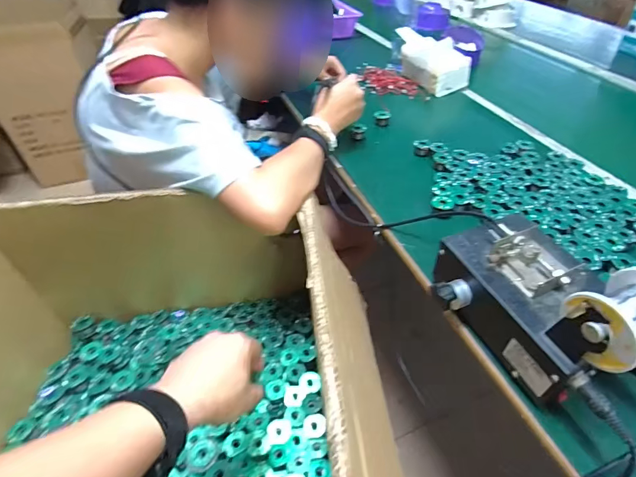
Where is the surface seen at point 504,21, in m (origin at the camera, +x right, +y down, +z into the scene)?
(0.696, -0.809, 1.350)

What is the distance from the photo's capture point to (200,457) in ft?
1.705

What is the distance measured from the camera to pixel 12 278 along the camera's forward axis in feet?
1.889

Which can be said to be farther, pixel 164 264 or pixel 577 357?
pixel 164 264

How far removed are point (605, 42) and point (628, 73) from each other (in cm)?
13.0

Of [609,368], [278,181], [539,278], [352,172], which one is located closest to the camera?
[609,368]

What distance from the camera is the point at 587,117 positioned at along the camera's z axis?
1.045m

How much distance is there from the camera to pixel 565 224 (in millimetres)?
508

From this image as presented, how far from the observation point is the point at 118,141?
61.2 centimetres

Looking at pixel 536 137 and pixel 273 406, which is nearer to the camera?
pixel 273 406

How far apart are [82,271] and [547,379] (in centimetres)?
69.5

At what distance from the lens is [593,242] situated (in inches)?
18.88

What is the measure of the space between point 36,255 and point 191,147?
30.9 centimetres

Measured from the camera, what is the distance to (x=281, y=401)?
0.587 m

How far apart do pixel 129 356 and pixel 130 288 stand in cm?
13.0

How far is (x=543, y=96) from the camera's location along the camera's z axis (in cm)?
117.2

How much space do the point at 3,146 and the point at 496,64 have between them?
7.189 ft

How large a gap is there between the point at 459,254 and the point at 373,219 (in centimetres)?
19.3

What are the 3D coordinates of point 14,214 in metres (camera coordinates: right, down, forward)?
(-0.405, -0.032, 0.556)

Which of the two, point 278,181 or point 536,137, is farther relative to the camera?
point 536,137

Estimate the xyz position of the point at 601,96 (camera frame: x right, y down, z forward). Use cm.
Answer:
(79.7, -40.1, 99.1)

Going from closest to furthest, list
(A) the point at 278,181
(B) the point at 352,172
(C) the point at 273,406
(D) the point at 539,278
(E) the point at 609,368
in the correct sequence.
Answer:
(E) the point at 609,368
(D) the point at 539,278
(A) the point at 278,181
(C) the point at 273,406
(B) the point at 352,172

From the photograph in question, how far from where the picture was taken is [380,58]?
4.042 feet
